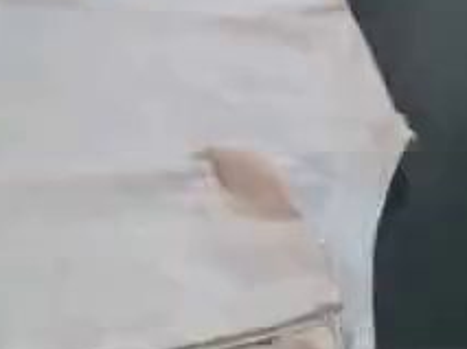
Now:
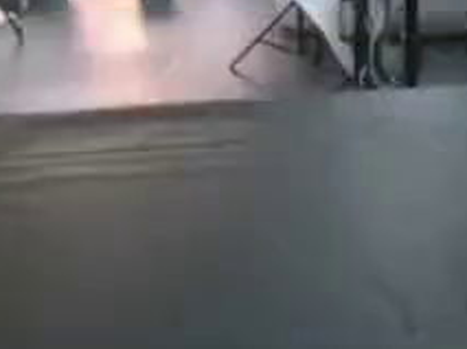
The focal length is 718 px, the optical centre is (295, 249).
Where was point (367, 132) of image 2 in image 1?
out of view
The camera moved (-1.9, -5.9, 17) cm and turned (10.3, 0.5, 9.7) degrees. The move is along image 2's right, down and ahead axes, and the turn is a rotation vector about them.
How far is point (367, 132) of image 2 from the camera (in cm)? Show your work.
Match in image 1: out of view, so can't triangulate
Depth ≈ 39.7 cm
